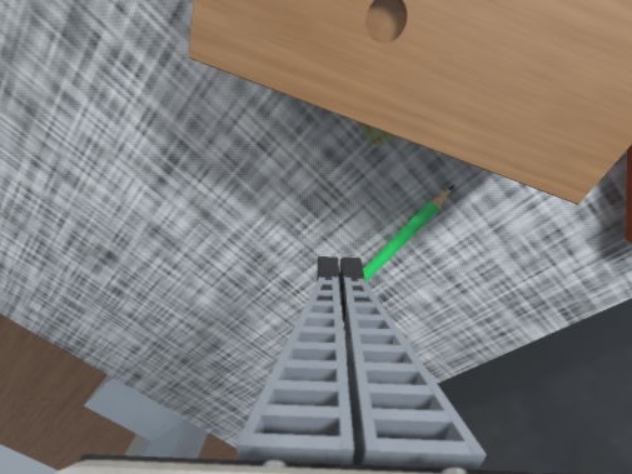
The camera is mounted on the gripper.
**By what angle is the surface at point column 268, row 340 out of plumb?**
90°

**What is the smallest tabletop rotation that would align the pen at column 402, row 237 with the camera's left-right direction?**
57°

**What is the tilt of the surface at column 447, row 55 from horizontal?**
0°

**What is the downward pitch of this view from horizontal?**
60°

